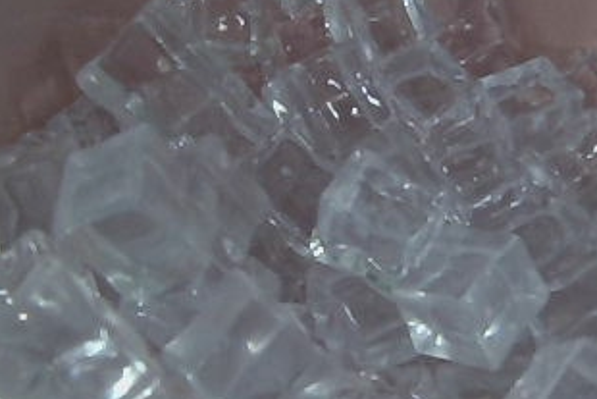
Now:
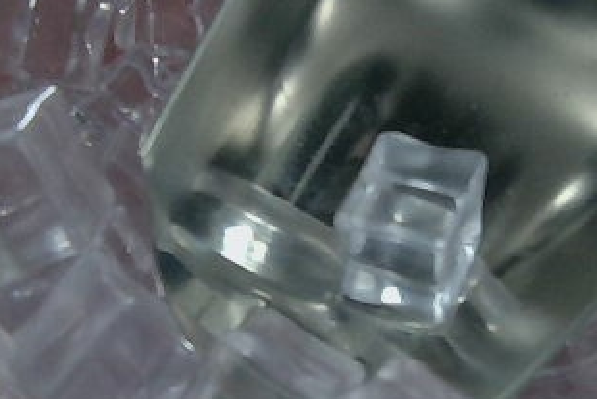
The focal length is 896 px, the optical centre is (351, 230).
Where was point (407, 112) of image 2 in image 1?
moved
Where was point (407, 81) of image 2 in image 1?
moved
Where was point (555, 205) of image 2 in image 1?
moved
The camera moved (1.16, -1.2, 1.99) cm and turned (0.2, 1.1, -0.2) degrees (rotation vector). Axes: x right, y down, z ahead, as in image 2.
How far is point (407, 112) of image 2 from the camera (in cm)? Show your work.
In image 1: it moved, so can't triangulate
Depth: about 18.6 cm
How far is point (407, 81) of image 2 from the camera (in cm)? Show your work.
In image 1: it moved, so can't triangulate
Depth: about 18.5 cm
